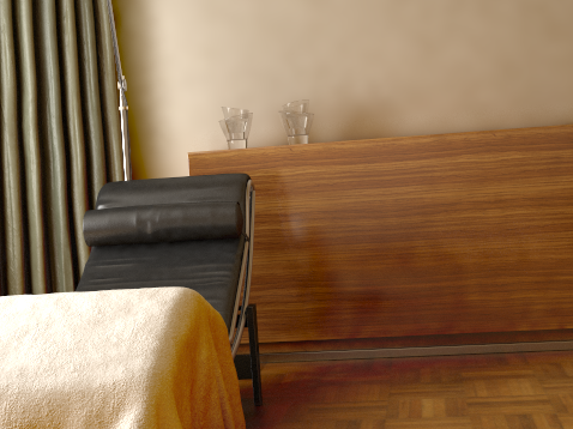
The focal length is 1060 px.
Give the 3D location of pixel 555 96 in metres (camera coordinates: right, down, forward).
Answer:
(1.20, -0.53, 4.72)

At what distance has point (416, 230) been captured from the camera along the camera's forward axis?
4.39 meters

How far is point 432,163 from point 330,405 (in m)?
1.19

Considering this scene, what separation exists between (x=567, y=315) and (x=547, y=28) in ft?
4.21

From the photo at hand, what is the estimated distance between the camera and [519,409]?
3.45 meters

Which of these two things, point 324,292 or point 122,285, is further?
point 324,292

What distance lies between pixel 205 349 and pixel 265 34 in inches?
93.4

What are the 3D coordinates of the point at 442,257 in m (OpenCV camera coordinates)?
(0.64, 0.17, 4.38)

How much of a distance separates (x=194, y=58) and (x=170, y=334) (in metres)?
2.53

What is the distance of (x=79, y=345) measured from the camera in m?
2.57

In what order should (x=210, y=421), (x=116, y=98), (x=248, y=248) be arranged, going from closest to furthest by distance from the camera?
(x=210, y=421), (x=248, y=248), (x=116, y=98)

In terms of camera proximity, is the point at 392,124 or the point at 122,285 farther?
the point at 392,124

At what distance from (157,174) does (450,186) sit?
1.41m

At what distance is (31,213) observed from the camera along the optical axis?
4.54 meters

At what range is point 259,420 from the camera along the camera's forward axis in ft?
11.6

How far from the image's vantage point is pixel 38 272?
454 centimetres

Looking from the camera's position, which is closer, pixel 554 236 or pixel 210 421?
pixel 210 421

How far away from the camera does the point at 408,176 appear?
438 centimetres

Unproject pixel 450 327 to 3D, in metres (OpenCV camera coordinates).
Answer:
(0.66, 0.45, 4.40)

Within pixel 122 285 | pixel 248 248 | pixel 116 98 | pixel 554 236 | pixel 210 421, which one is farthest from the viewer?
pixel 116 98

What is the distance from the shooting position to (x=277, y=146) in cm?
444

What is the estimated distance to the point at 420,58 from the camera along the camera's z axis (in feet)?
15.7

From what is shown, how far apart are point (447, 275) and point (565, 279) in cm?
46
